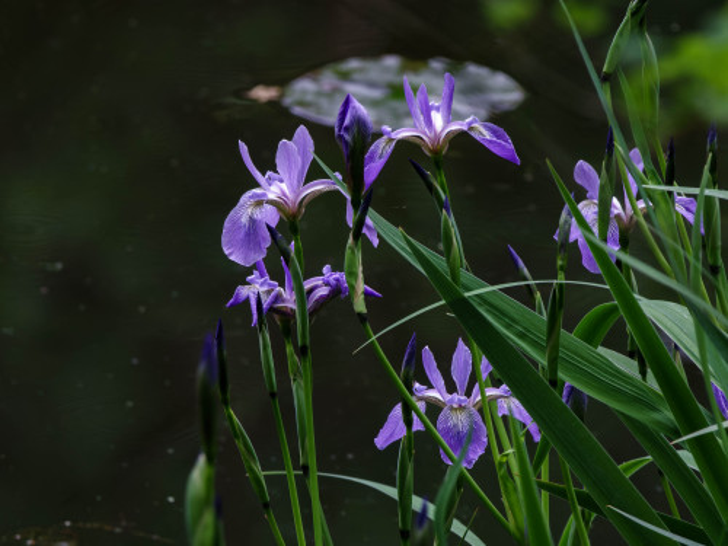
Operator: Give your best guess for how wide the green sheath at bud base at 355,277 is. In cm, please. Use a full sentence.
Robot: The true width of the green sheath at bud base at 355,277 is 0.8 cm.
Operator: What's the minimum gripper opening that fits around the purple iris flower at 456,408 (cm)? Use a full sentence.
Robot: The estimated width of the purple iris flower at 456,408 is 7.3 cm.
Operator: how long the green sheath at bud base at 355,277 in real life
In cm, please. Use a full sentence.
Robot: Judging from the image, the green sheath at bud base at 355,277 is about 4.1 cm long.
